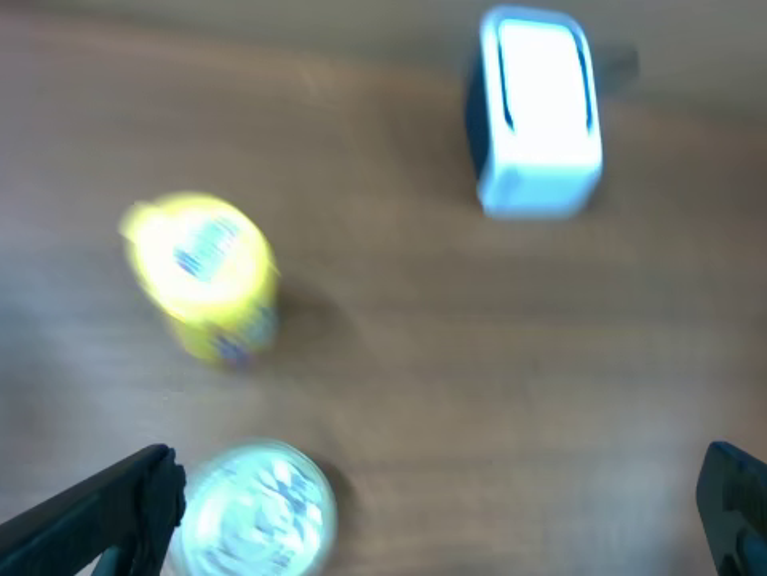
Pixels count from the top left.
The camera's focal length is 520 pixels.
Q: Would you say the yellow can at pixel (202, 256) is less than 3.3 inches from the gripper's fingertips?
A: nope
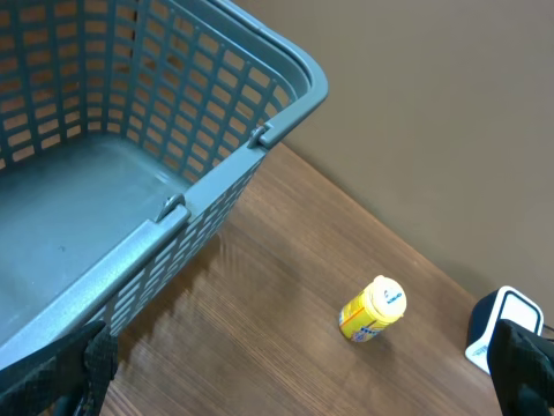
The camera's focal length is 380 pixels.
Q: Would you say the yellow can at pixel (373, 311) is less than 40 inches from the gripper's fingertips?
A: yep
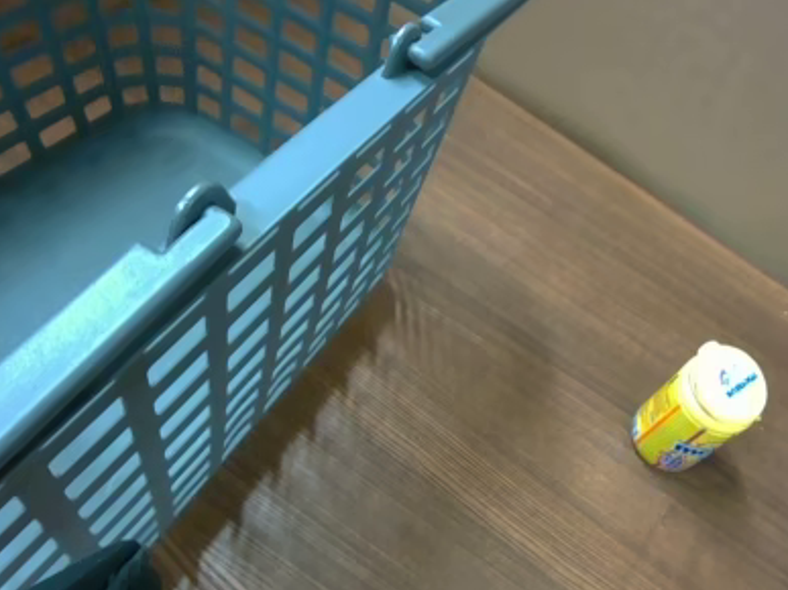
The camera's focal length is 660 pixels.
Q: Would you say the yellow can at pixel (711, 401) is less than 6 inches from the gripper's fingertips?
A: nope
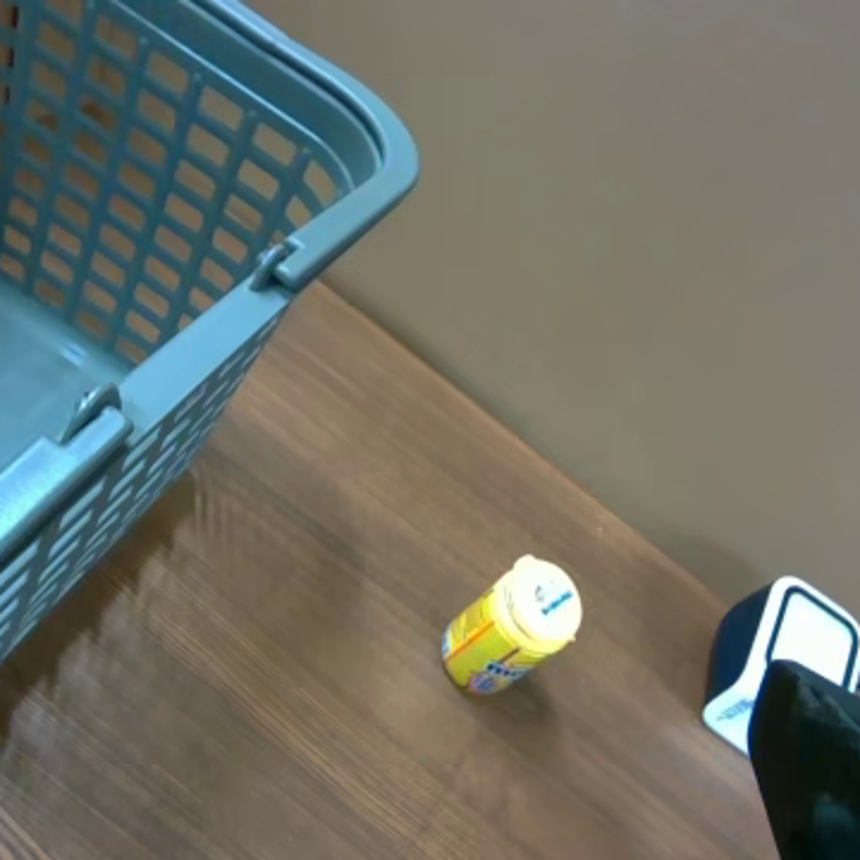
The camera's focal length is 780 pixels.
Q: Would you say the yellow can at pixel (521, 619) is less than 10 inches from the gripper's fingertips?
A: nope
